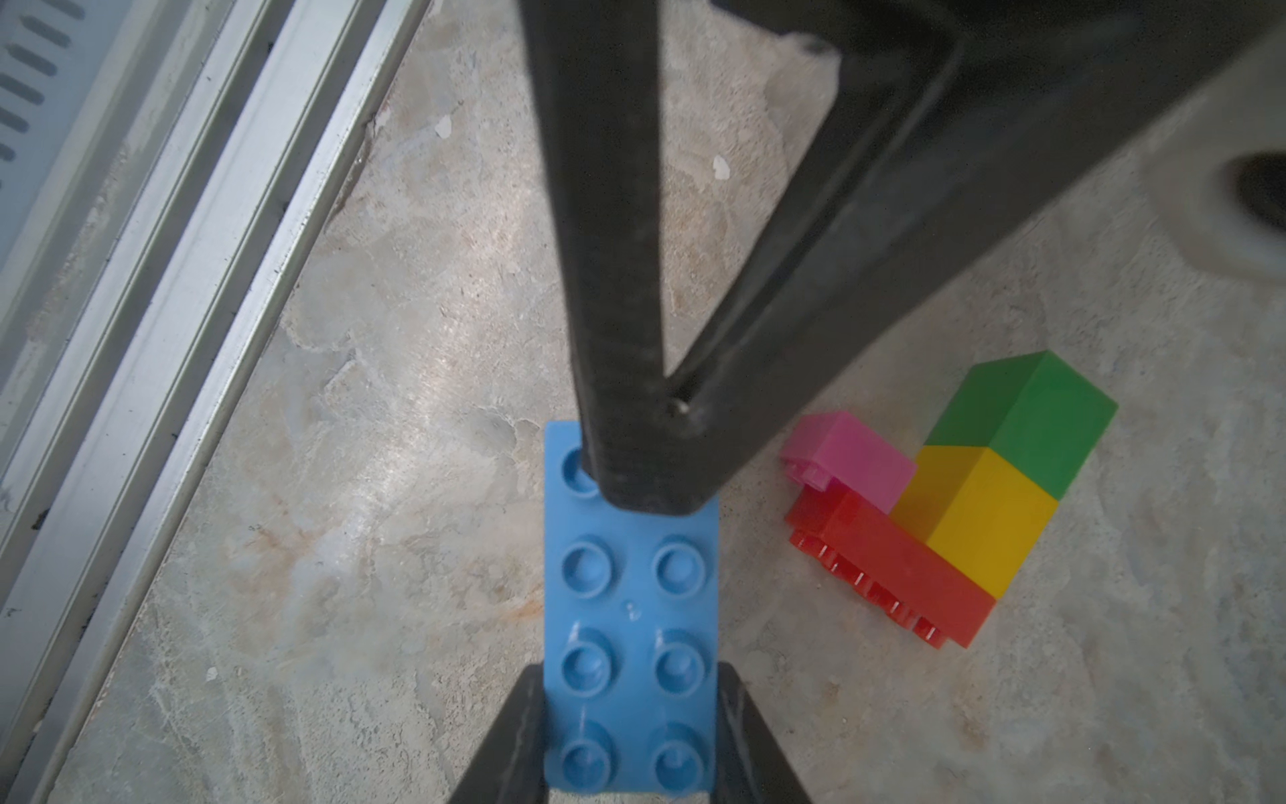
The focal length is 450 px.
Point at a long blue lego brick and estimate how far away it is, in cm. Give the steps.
Pixel: (631, 599)
Opposite edges: (544, 608), (718, 610)
Size in pixels = sqrt((718 - 544)^2 + (610 - 608)^2) = 174 px
True size: about 3.3 cm
Distance = focal length * true size / size in pixels = 450 * 3.3 / 174 = 8.5 cm
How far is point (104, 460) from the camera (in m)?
0.17
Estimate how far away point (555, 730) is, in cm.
8.4
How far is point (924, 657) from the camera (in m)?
0.19
